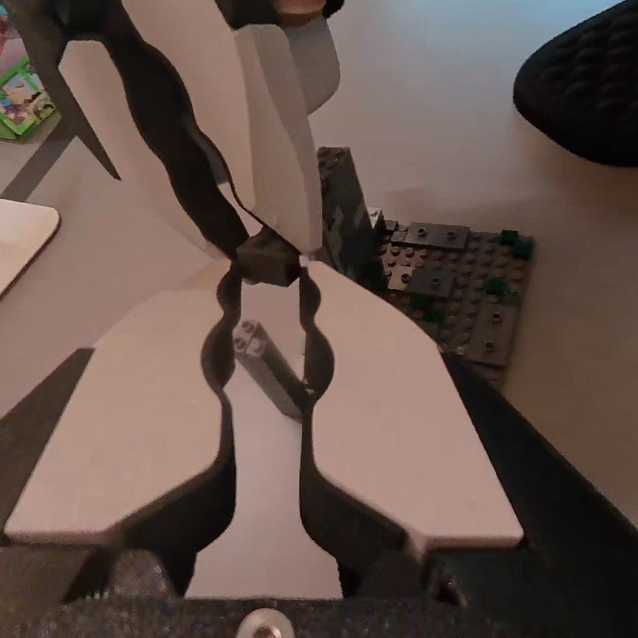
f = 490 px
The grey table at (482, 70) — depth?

around 361 millimetres

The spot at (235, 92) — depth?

around 113 millimetres

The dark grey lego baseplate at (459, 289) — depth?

around 261 millimetres

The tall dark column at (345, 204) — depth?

around 241 millimetres

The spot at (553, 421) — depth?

around 219 millimetres

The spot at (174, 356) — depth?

around 90 millimetres

